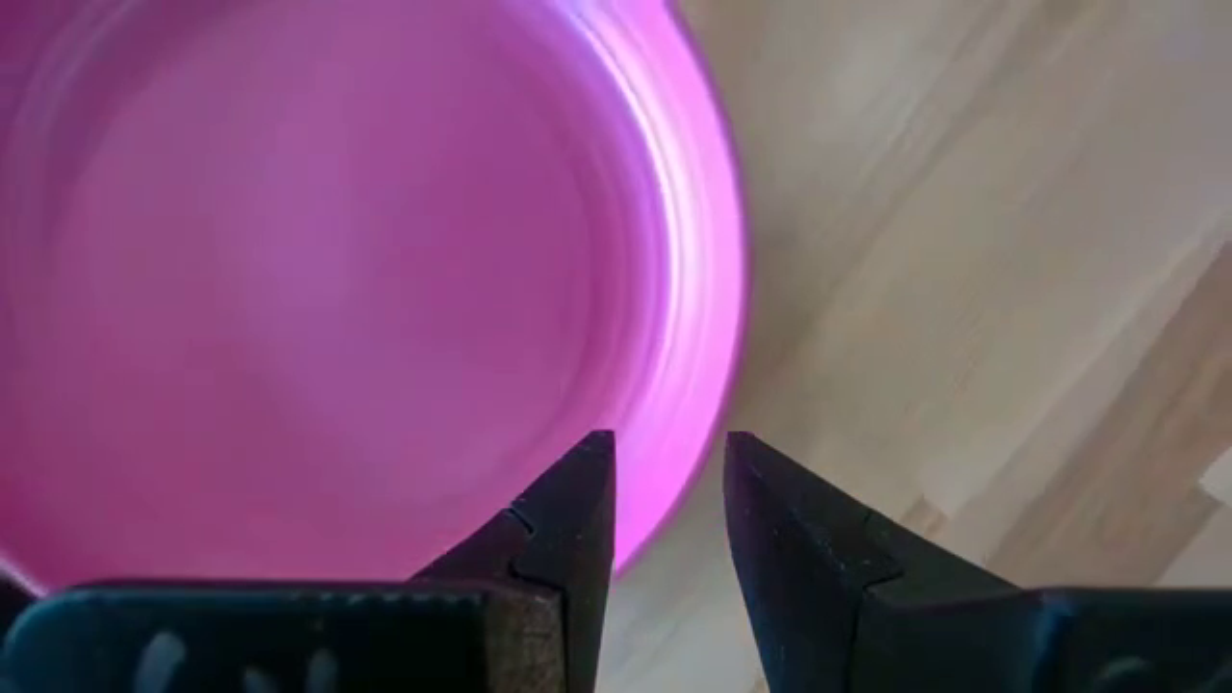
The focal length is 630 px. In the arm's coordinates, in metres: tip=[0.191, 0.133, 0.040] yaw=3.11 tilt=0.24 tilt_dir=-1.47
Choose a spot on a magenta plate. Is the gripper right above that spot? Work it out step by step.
Magenta plate: at (374, 237)
Going straight down, the gripper lands at: (667, 410)
Offset right in the image ≈ -0.072 m
Offset up in the image ≈ 0.043 m
Image right, in the arm's axes = (cos(yaw), sin(yaw)) = (cos(3.11), sin(3.11)) = (-1.000, 0.032)
Image up, in the arm's axes = (-sin(yaw), cos(yaw)) = (-0.032, -1.000)
Move = offset right × image right + offset up × image up = -0.072 × (-1.000, 0.032) + 0.043 × (-0.032, -1.000) = (0.071, -0.045) m
New position = tip + move = (0.191, 0.133) + (0.071, -0.045) = (0.262, 0.088) m
Length of the move = √(0.071² + (-0.045)²) = 0.084 m
Lined up (within 0.02 m)? 0.084 ≥ 0.02, so no
